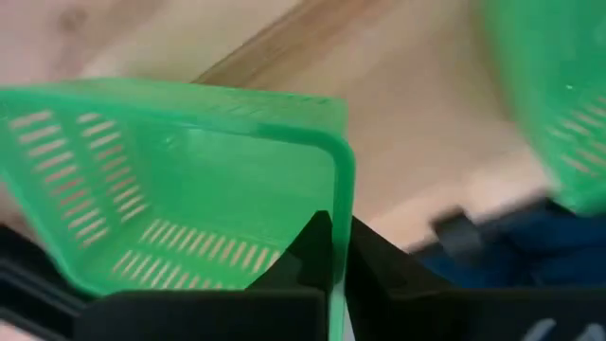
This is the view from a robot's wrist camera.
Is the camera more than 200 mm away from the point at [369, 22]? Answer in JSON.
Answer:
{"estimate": false}
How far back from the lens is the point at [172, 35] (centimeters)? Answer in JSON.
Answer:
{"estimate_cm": 15.5}
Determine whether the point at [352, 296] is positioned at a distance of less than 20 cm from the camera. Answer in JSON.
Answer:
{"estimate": true}
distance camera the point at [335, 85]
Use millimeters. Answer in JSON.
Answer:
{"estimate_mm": 171}
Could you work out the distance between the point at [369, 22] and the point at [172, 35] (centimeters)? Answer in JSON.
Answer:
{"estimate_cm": 10.0}
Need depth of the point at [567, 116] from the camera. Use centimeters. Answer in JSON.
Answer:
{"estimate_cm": 18.2}
